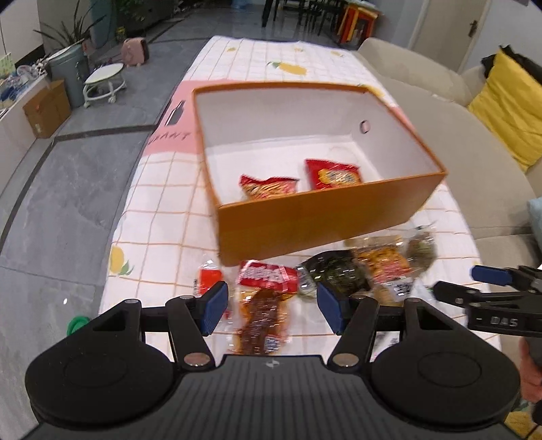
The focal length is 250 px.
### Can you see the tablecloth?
yep

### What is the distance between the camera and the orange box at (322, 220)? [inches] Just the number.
10.0

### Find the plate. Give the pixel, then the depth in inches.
not visible

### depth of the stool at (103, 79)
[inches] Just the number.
38.4

